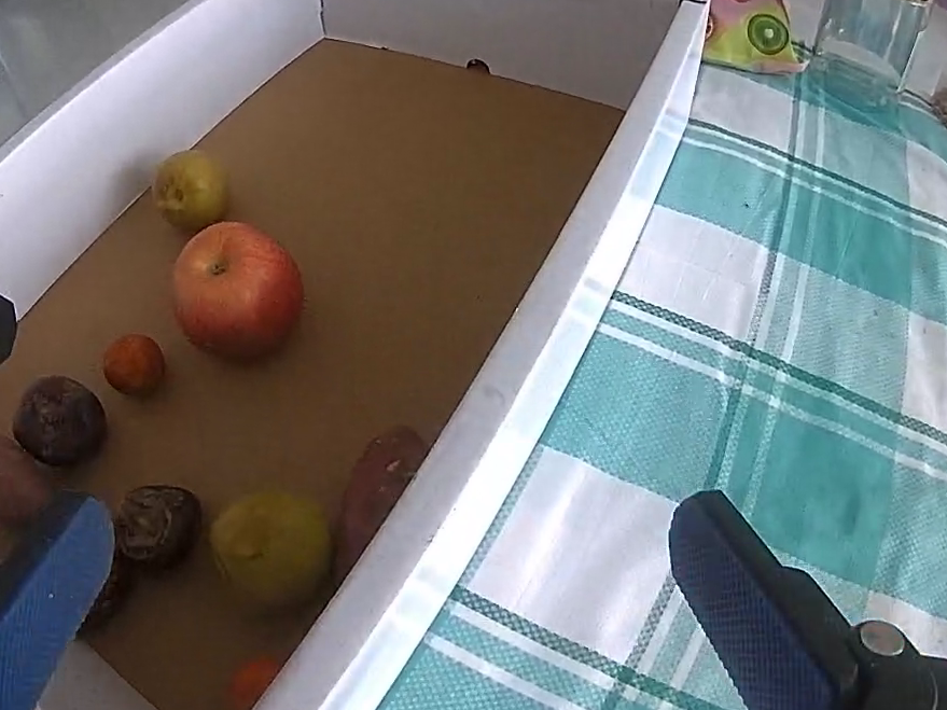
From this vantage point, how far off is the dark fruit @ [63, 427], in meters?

0.295

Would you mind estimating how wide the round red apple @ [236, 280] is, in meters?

0.065

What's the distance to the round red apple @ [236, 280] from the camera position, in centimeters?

30.2

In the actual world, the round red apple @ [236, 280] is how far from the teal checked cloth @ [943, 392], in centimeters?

38.4

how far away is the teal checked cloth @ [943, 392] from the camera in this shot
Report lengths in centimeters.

27.0

